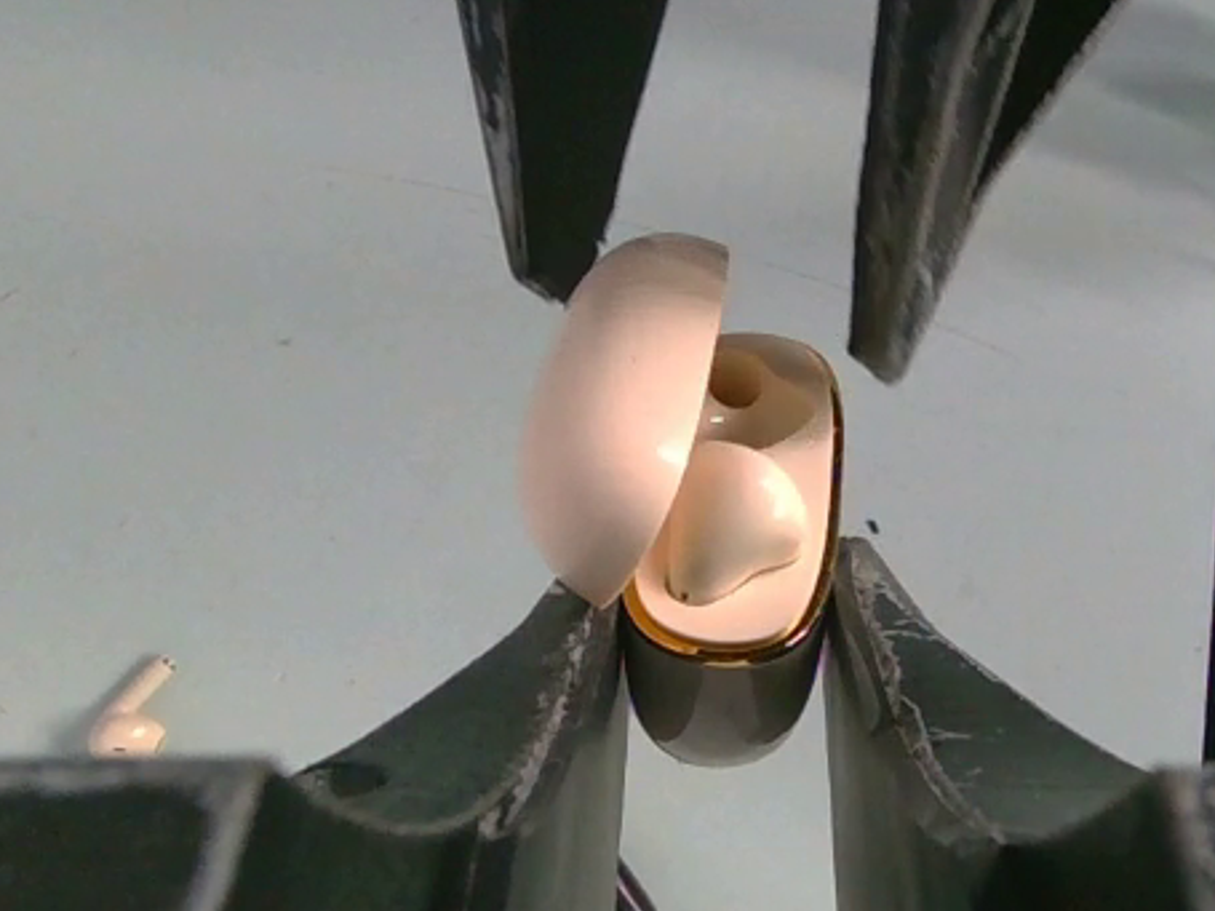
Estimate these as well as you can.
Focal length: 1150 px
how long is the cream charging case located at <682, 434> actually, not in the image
57 millimetres
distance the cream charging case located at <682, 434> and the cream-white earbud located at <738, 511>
11 millimetres
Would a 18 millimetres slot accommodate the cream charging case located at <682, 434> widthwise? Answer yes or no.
No
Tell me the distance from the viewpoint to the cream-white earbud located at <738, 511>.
117 millimetres
